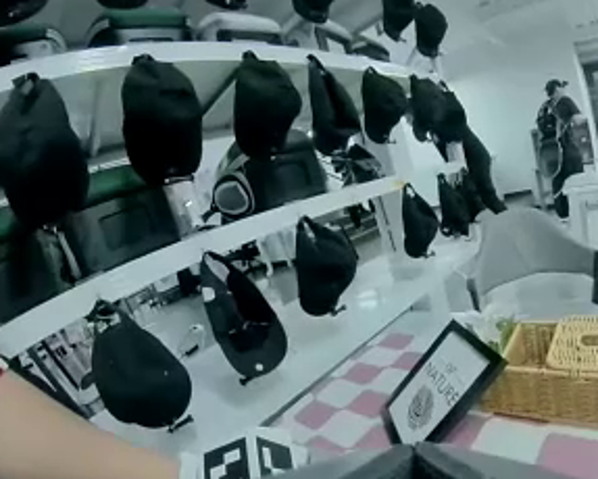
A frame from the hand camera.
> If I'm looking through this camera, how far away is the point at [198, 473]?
The point at [198, 473] sits about 0.246 metres away.
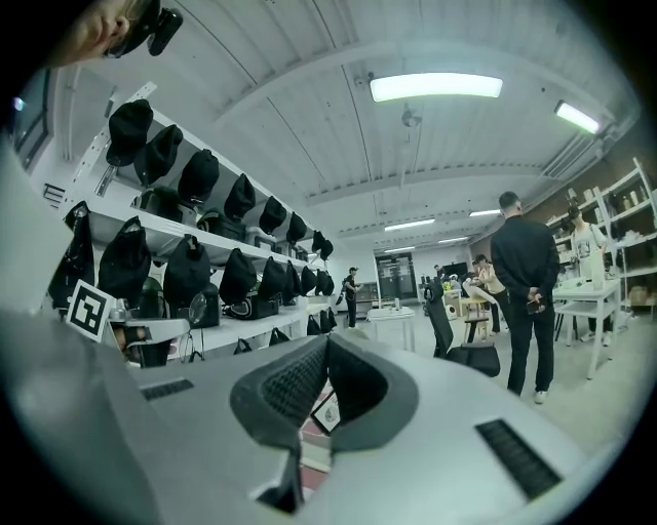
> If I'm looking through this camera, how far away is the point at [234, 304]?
The point at [234, 304] sits about 0.639 metres away.
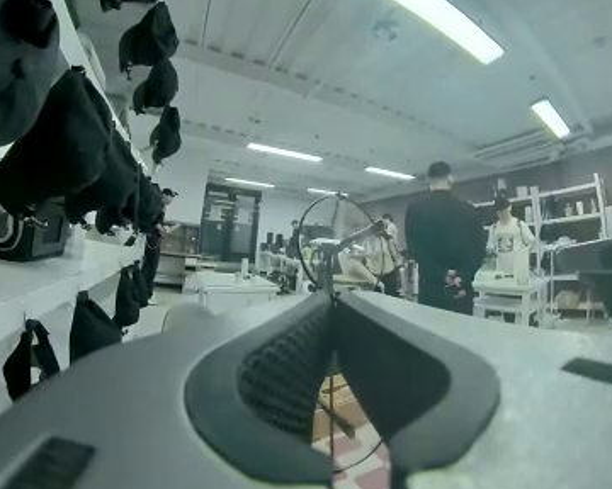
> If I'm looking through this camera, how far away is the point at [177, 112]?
The point at [177, 112] sits about 1.170 metres away.
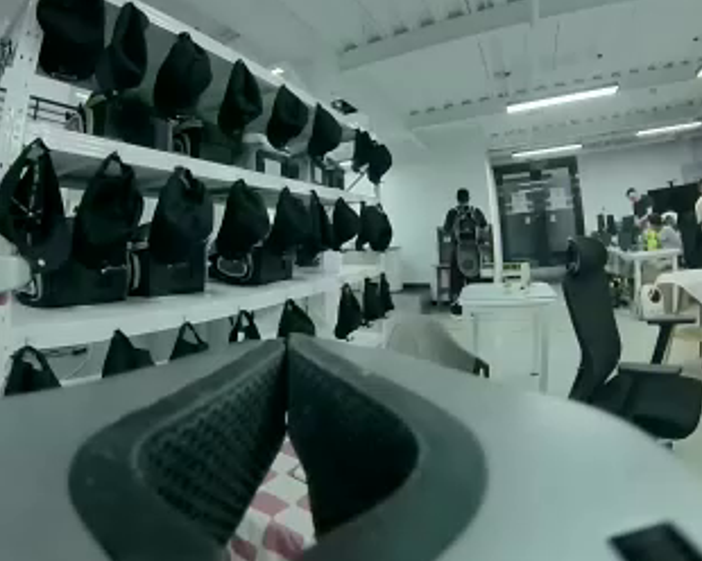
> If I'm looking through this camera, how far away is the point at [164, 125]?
The point at [164, 125] sits about 0.892 metres away.
